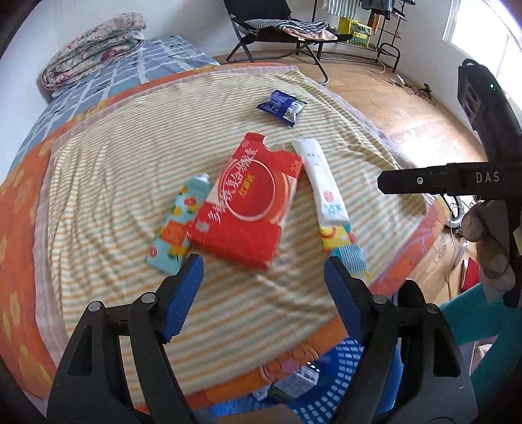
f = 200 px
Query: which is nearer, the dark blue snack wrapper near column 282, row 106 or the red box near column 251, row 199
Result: That's the red box.
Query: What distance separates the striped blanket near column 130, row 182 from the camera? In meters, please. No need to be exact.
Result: Roughly 0.21m from the viewpoint.
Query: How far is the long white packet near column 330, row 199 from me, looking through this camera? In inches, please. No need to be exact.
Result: Around 8in.
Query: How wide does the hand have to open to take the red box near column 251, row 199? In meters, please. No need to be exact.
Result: 0.08m wide.
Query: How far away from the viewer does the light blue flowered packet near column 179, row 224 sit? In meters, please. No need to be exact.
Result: The depth is 0.18m.
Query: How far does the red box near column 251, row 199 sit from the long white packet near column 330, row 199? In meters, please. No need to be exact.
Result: Roughly 0.09m.
